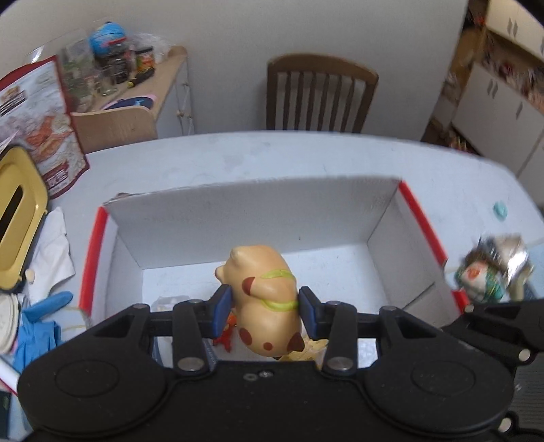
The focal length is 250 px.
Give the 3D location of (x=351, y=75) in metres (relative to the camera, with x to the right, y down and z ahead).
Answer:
(0.330, -0.605, 0.810)

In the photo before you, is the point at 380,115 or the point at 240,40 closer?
the point at 240,40

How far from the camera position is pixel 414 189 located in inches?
14.91

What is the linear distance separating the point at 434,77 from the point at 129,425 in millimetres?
1515

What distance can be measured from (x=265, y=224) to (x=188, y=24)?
91.0 centimetres

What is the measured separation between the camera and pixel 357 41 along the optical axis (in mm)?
791

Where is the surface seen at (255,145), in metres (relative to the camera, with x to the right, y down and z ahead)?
(-0.019, -0.147, 0.411)

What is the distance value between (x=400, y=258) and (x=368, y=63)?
1060 mm

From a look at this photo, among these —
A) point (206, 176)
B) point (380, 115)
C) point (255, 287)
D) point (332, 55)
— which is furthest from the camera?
point (380, 115)

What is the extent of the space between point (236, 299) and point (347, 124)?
1.084 meters

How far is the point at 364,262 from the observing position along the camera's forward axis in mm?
284

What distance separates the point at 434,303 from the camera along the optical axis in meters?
0.180

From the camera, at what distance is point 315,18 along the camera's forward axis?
0.707m

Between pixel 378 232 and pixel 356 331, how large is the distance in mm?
219

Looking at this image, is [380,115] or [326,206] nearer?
[326,206]

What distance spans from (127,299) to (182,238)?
0.261 feet

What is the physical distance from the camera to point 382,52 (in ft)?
2.718

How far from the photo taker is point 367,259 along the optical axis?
28.7 centimetres

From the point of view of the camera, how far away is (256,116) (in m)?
1.056

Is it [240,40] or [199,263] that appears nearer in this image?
[199,263]

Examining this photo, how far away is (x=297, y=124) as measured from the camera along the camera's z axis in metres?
1.000

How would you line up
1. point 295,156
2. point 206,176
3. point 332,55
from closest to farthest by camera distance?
point 206,176 < point 295,156 < point 332,55

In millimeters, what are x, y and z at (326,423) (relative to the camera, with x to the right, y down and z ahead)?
(12, 40, 41)
